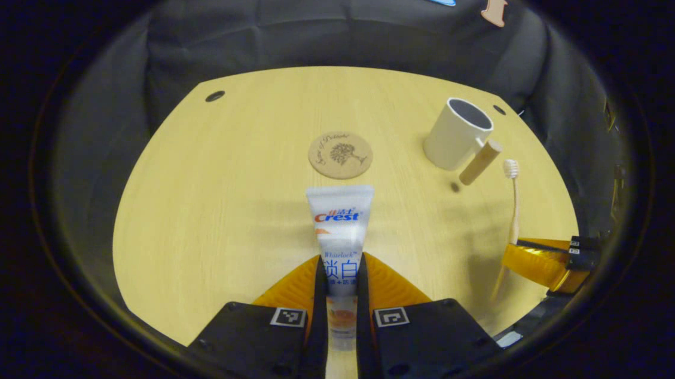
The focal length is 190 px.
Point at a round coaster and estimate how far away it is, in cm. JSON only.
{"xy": [339, 149], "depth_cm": 28.9}
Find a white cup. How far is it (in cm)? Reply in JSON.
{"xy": [462, 128], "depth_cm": 20.7}
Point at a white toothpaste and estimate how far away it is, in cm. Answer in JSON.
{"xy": [339, 203], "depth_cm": 11.3}
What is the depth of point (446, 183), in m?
0.261
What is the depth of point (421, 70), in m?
0.634
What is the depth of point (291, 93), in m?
0.394
